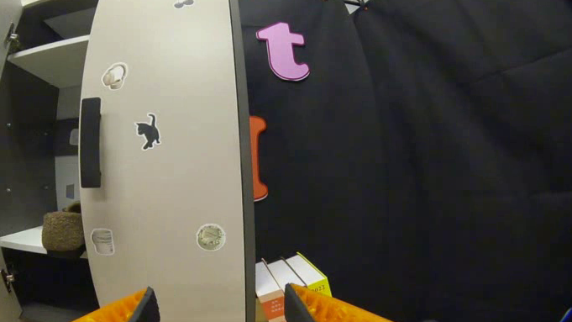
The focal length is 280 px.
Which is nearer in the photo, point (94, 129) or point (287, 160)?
point (94, 129)

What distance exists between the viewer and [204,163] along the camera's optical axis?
1.271 feet

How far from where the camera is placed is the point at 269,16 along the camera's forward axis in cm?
89.4

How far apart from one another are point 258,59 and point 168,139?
617 millimetres

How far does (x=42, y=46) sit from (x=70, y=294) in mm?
679

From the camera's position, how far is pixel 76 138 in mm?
579

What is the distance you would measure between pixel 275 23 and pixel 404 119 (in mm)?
609

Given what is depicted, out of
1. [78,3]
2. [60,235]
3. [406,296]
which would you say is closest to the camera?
[60,235]

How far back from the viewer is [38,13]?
33.5 centimetres

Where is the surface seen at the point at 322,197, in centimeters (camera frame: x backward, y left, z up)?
(-87.8, -12.6, -13.3)

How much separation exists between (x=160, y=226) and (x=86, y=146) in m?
0.18

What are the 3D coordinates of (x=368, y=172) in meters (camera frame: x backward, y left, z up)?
(-0.915, -0.294, -0.045)

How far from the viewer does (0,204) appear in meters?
0.30

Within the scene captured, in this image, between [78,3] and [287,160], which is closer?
[78,3]

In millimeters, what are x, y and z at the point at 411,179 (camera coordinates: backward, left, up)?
(-826, -429, -66)

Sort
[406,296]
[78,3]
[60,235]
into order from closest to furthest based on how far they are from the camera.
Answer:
1. [60,235]
2. [78,3]
3. [406,296]

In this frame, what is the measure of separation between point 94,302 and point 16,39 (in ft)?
2.38

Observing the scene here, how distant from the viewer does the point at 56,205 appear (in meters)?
0.55

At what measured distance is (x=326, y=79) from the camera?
0.92 meters

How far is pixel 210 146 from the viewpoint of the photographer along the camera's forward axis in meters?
0.39

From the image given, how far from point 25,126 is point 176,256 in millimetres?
516

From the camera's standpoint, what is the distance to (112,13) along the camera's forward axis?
0.35 meters
